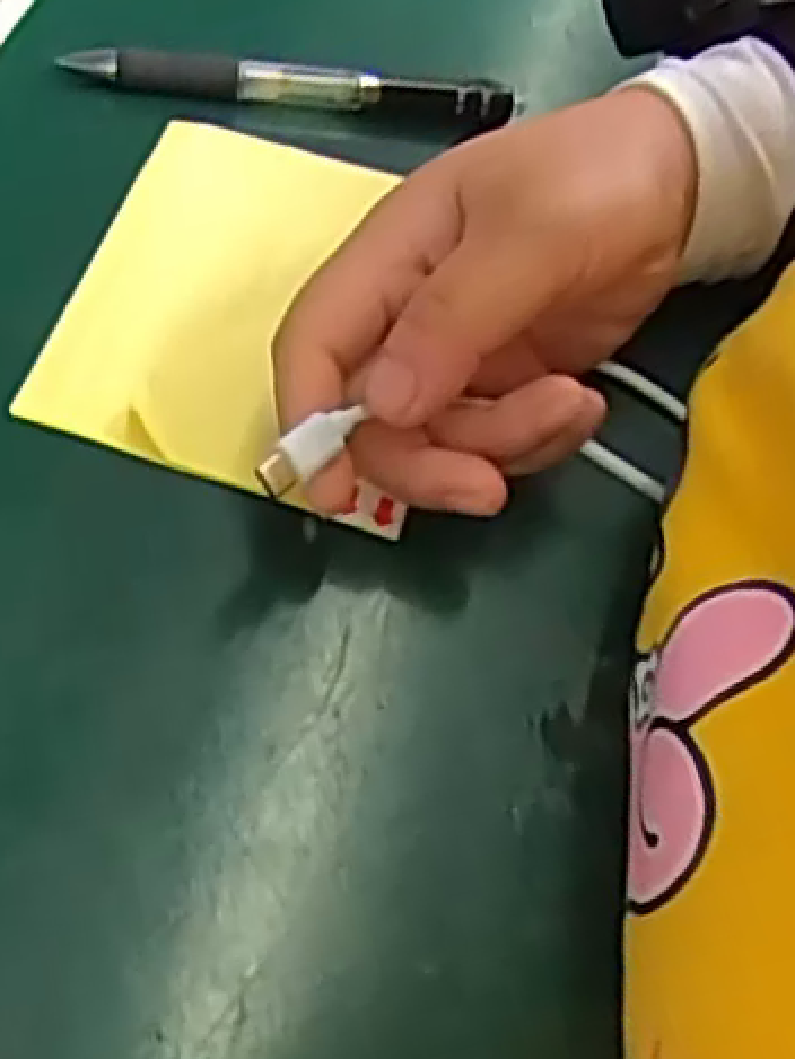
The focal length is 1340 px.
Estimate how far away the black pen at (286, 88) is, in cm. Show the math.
Opposite edges: (56, 65), (516, 109)
Real size across the line of sight ~ 14.1 cm
Apparent size = sqrt((516 - 56)**2 + (109 - 65)**2) = 462 px
Distance = focal length * real size / apparent size = 1340 * 14.1 / 462 = 40.9 cm
